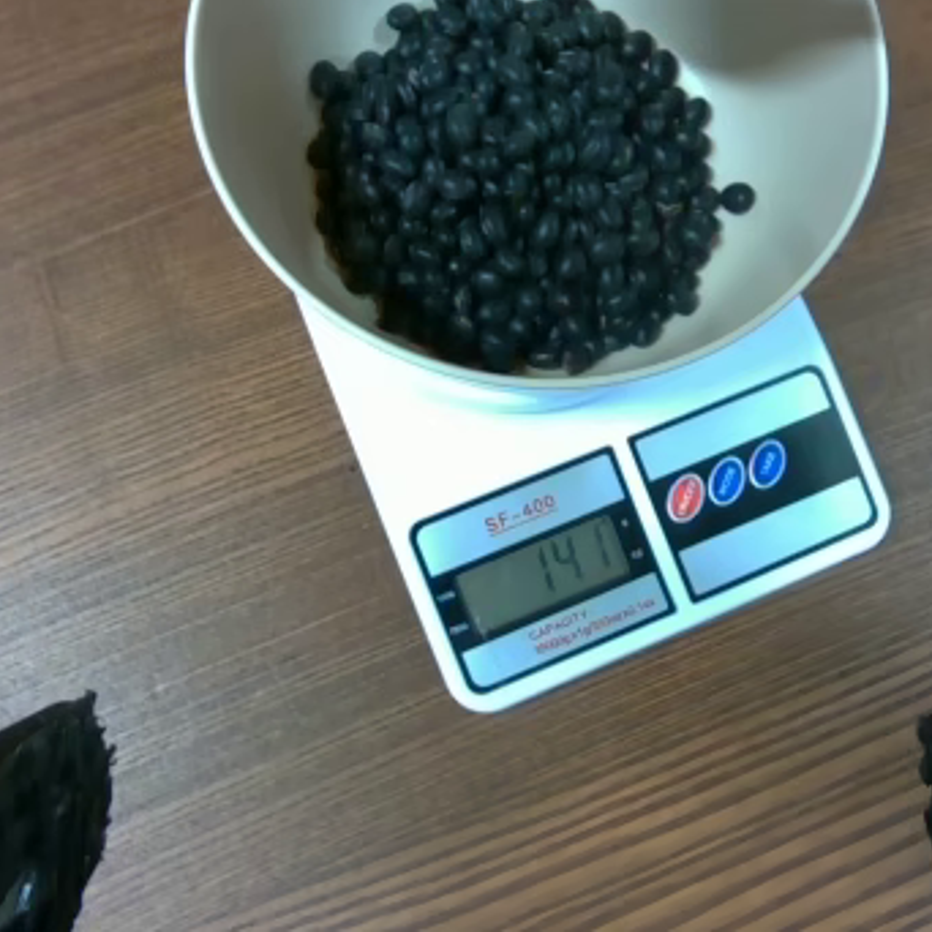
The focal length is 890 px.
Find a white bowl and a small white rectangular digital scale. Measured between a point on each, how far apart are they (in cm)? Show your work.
White bowl: at (764, 14), depth ≈ 25.1 cm
Small white rectangular digital scale: at (600, 521), depth ≈ 27.4 cm
Difference in the image plane ≈ 15.4 cm
Depth difference = 27.4 − 25.1 = 2.3 cm
Straight-line distance = √(difference in the image plane² + depth difference²) = √(15.4² + 2.3²) = 15.6 cm
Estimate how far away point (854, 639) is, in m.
0.29
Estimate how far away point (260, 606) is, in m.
0.28
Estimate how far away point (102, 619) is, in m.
0.28
